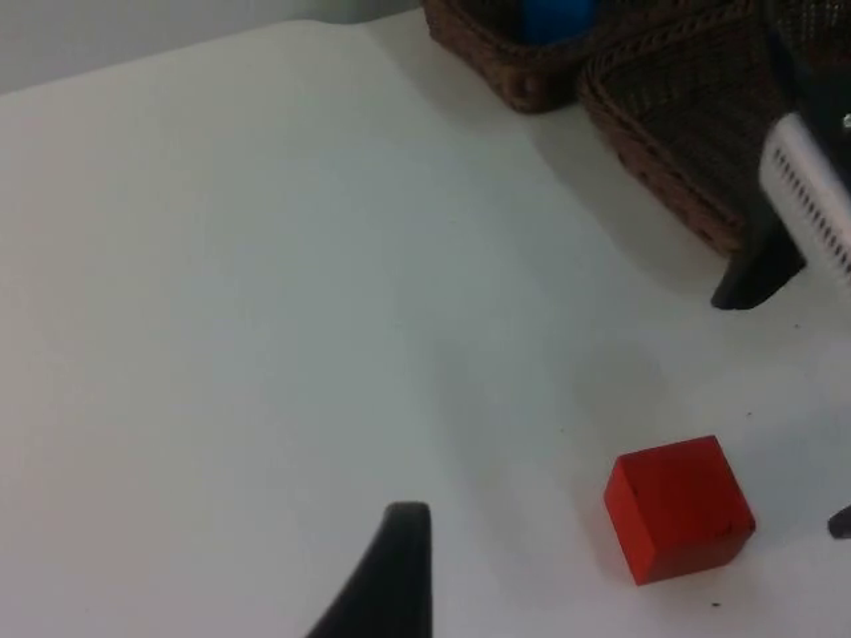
Query: I'm about to grab the red cube seen at column 678, row 508. How wide is it (cm)?
Result: 6.5 centimetres
Query: Work out how far the red cube seen at column 678, row 508 is from the camera's viewpoint. Answer in cm.
Result: 37.5 centimetres
